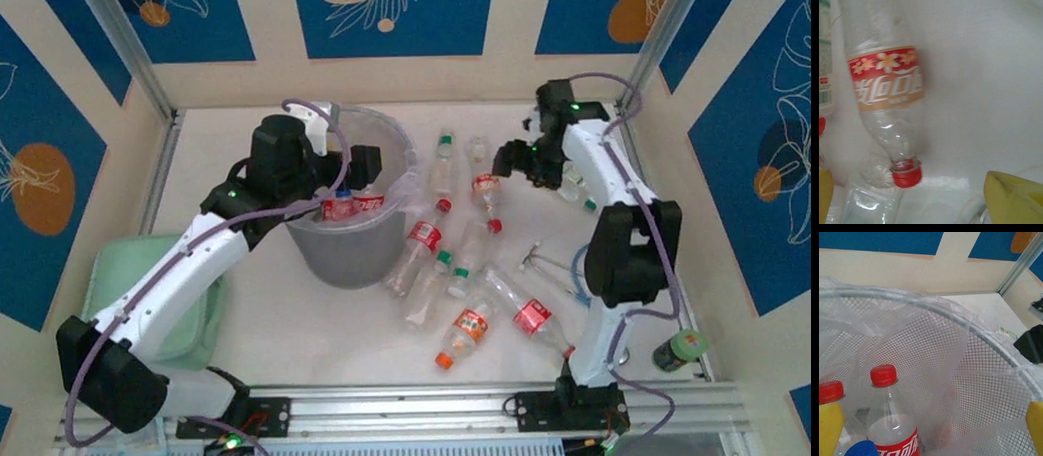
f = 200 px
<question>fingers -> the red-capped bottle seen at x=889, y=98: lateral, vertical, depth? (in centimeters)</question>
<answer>left 1.5 cm, up 0.8 cm, forward 7.5 cm</answer>
